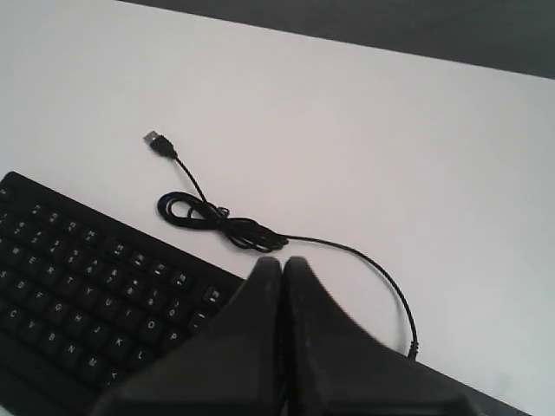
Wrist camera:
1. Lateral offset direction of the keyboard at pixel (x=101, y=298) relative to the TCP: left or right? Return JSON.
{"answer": "left"}
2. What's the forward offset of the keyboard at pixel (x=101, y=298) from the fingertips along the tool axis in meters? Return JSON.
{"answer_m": 0.165}
